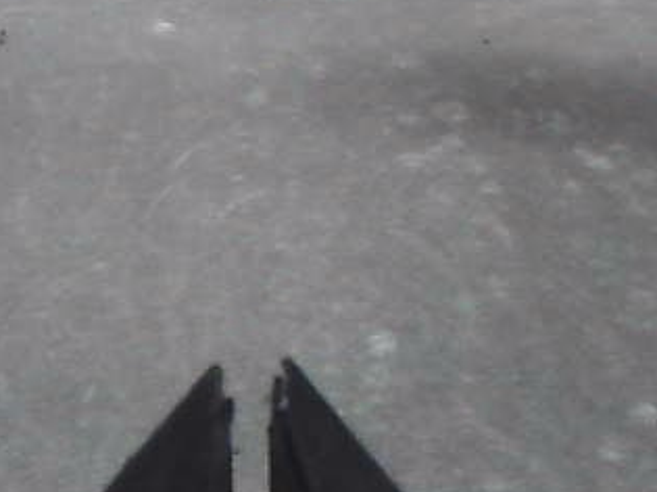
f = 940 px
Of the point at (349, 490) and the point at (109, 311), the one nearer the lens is the point at (349, 490).
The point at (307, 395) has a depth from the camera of 12.0 centimeters.
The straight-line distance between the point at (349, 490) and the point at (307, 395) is 2.6 centimeters.
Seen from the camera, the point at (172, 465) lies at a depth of 10.0 centimeters.
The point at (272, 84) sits 42.6 centimeters from the camera.
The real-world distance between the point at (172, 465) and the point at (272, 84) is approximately 34.1 centimeters.
